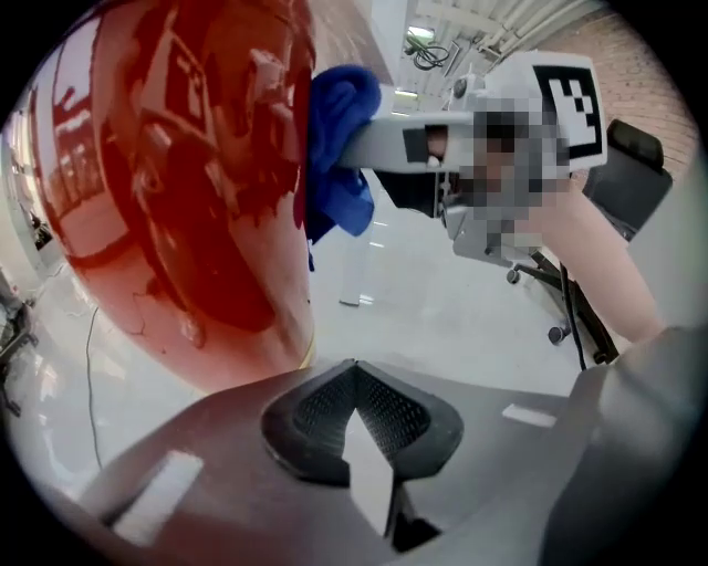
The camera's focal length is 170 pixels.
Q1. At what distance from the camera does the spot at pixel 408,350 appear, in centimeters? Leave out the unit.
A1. 34.9

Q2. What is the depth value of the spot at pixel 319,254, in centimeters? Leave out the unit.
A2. 61.9

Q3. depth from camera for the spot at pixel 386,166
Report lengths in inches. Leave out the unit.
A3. 4.0

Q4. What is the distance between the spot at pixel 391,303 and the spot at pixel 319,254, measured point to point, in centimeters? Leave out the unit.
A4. 32.5

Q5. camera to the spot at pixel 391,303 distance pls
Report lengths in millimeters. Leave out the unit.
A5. 459

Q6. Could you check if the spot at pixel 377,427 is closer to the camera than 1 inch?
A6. No.

